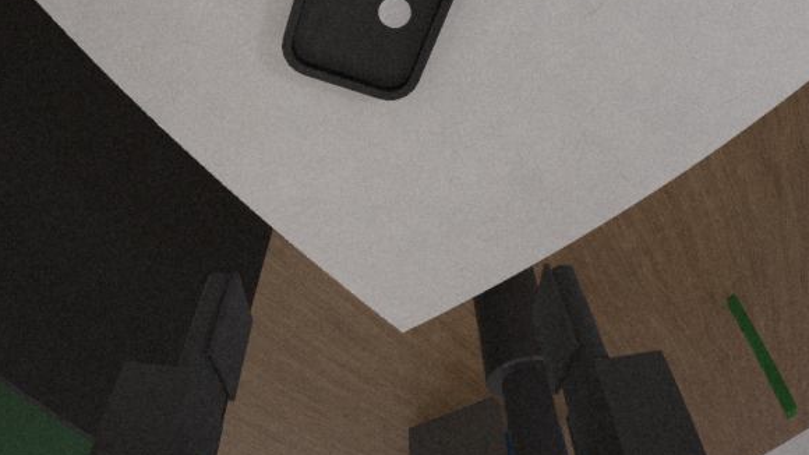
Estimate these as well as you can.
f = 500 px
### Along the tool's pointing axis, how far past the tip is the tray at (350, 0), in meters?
approximately 0.228 meters

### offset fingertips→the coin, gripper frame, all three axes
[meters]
0.005 meters right, then 0.022 meters up, then 0.225 meters forward

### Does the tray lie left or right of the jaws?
left

